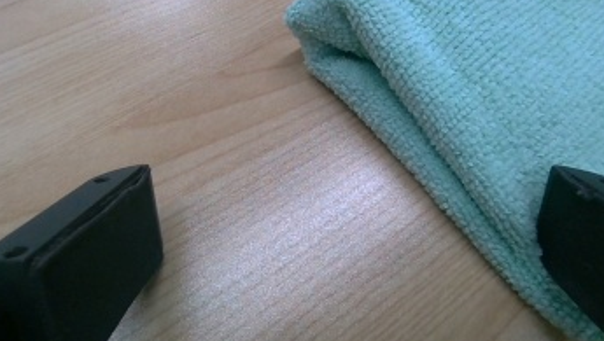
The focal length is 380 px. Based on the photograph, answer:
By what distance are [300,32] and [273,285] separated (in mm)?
71

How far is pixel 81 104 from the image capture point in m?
0.116

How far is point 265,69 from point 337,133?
1.26 inches

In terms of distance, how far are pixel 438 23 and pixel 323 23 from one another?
0.093 feet

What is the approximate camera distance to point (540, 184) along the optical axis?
85 mm

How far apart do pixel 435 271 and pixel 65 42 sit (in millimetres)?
132

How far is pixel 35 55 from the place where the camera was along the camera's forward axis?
0.124 m

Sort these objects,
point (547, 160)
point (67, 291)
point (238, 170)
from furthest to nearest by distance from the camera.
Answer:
point (238, 170) > point (547, 160) > point (67, 291)

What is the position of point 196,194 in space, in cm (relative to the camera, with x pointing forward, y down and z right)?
(10.3, 0.7, -2.8)

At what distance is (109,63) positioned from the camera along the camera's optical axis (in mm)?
123

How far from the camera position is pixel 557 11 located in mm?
98

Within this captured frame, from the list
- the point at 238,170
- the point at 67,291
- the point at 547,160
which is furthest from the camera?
the point at 238,170

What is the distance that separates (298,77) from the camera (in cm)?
12.1

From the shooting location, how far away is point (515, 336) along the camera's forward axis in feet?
0.287

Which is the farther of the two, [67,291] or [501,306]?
[501,306]

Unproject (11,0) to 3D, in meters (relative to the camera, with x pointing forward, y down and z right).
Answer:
(0.134, -0.056, -0.096)

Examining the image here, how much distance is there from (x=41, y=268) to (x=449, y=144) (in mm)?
80

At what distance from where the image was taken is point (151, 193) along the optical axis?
0.081m

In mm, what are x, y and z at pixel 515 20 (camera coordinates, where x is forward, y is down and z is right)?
(95, -38, 54)

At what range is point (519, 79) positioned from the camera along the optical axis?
90mm

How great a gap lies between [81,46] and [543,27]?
135 millimetres

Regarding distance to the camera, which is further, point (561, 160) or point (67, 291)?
point (561, 160)

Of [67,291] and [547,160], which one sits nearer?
[67,291]
